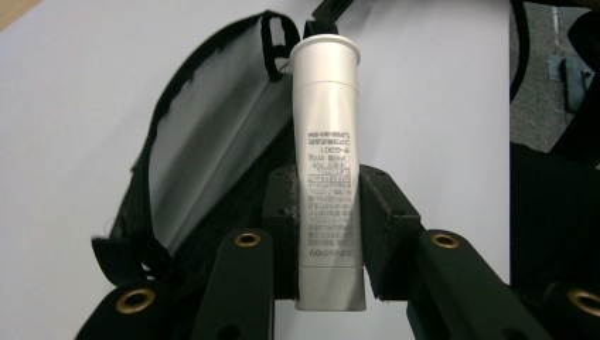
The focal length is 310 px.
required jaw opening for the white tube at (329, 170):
2 cm.
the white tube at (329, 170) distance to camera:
10 cm.
